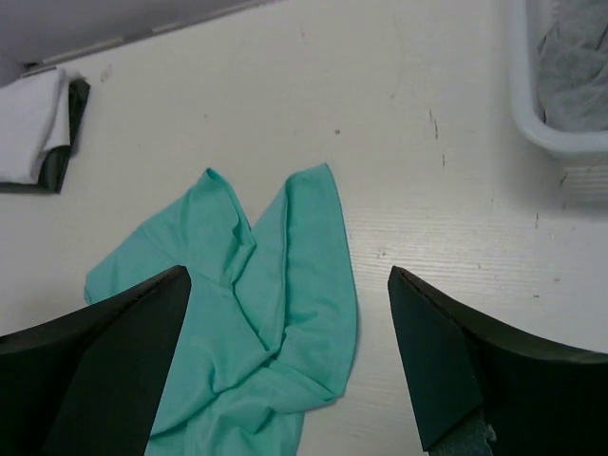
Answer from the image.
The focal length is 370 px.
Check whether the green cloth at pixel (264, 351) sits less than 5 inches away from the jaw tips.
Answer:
no
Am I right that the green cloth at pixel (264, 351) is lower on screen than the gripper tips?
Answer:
yes
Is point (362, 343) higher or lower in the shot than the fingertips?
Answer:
lower
